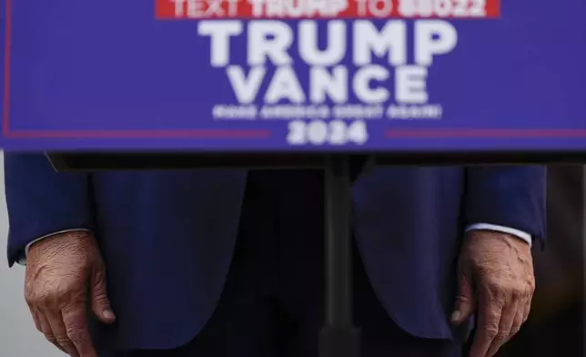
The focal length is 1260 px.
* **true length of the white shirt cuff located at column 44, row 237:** 0.11 metres
